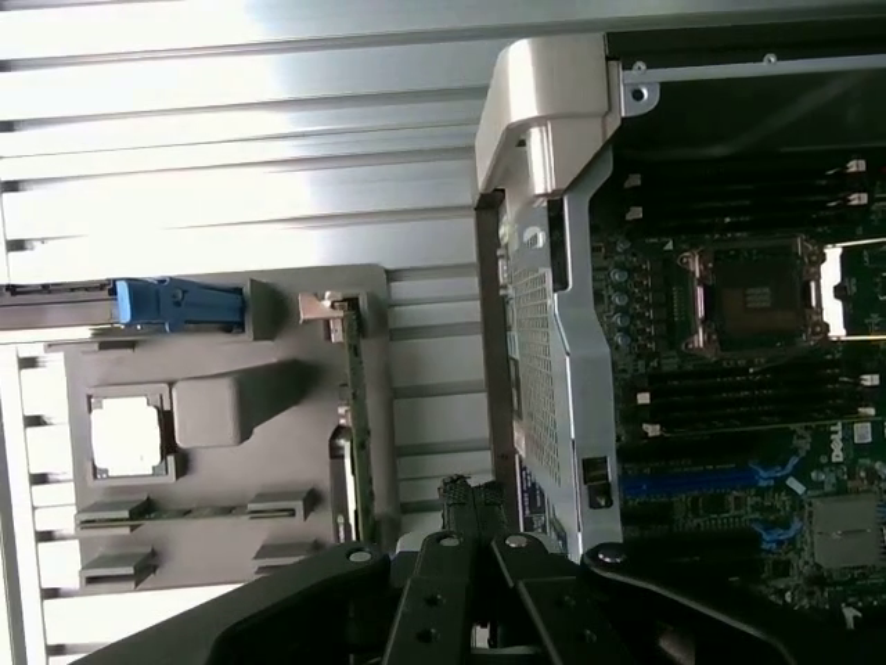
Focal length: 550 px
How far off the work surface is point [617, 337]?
Around 18 millimeters.
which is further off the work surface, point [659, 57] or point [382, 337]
Point [659, 57].
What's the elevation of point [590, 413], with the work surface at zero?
Around 166 millimeters.
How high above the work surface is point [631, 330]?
Around 15 millimeters.
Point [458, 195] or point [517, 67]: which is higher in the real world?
Point [517, 67].
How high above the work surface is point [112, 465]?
Around 23 millimeters.
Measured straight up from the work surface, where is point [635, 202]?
Around 28 millimeters.
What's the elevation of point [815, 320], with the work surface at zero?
Around 17 millimeters.
